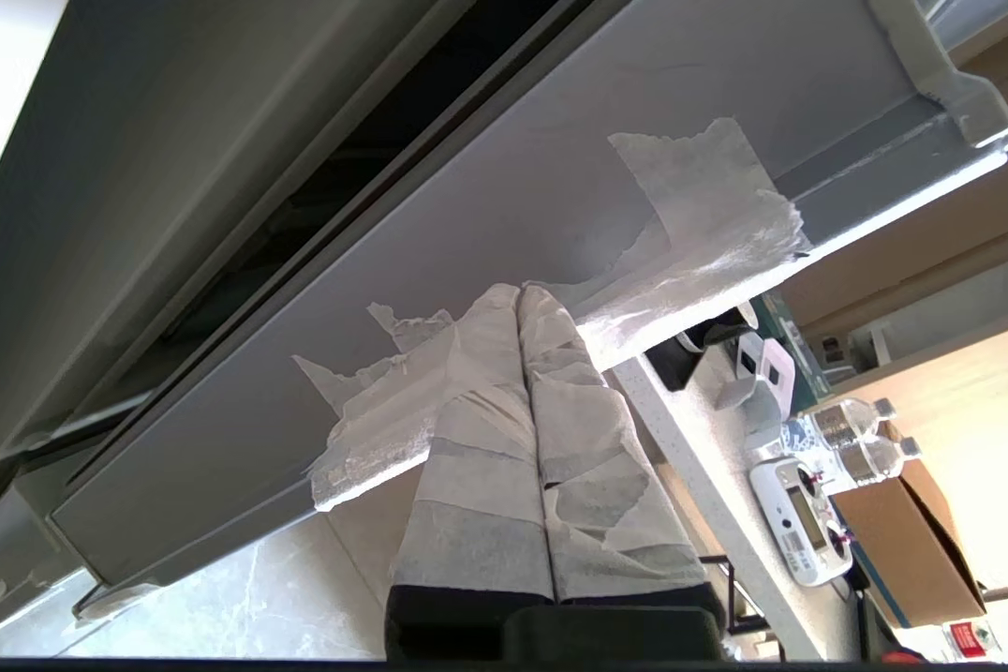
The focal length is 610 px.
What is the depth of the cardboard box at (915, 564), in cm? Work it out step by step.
Real size ≈ 22.2 cm
Edge pixels: (883, 482), (938, 623)
Apparent size = √((938 − 883)² + (623 − 482)²) = 151 px
Depth = focal length × real size ÷ apparent size = 610 × 22.2 ÷ 151 = 89.7 cm
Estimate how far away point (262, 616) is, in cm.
109.7
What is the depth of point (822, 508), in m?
0.820
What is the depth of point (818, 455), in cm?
88.4
